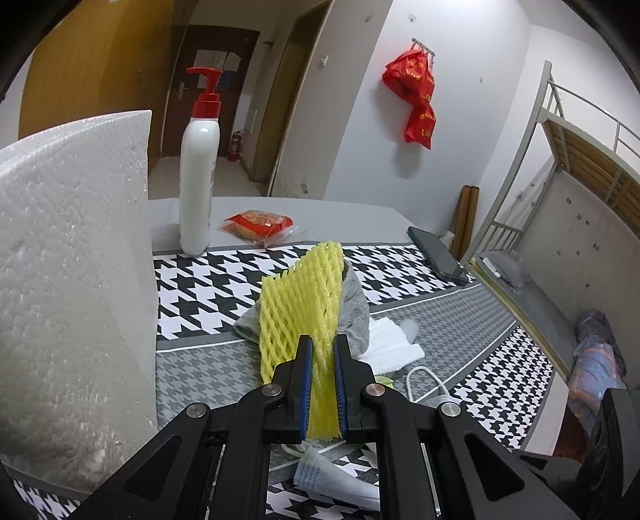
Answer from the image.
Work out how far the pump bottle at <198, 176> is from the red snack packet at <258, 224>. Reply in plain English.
Looks like 110 mm.
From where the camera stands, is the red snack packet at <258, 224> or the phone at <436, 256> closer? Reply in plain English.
The red snack packet is nearer the lens.
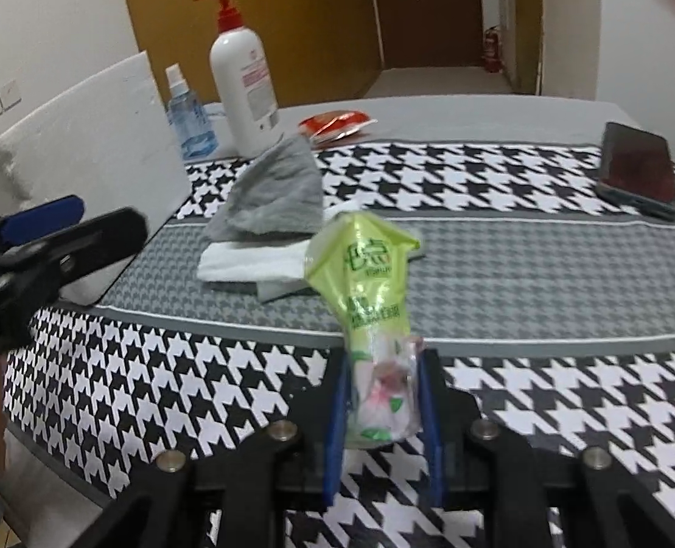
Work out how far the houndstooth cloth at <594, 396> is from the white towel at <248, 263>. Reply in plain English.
Looks like 212 mm.
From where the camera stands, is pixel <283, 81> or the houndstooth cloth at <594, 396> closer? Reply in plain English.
The houndstooth cloth at <594, 396> is nearer the lens.
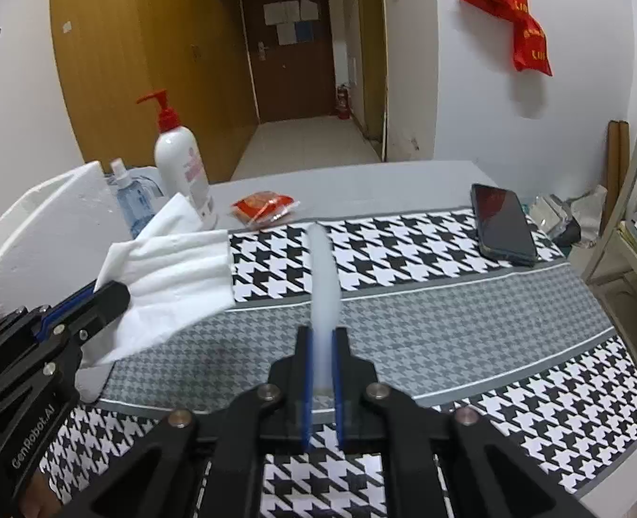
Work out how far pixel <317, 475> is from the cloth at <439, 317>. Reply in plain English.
Looks like 167 mm.
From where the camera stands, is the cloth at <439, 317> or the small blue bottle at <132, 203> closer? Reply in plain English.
The cloth is nearer the lens.
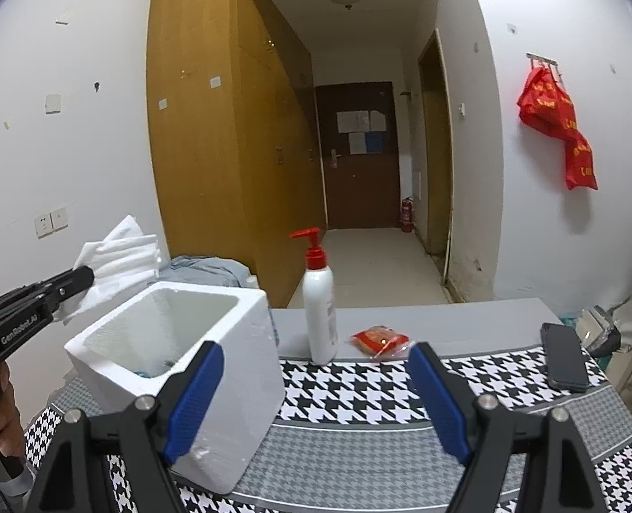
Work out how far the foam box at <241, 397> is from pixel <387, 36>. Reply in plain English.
Looks like 3783 mm.
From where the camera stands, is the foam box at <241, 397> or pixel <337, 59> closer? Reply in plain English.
The foam box at <241, 397> is nearer the lens.
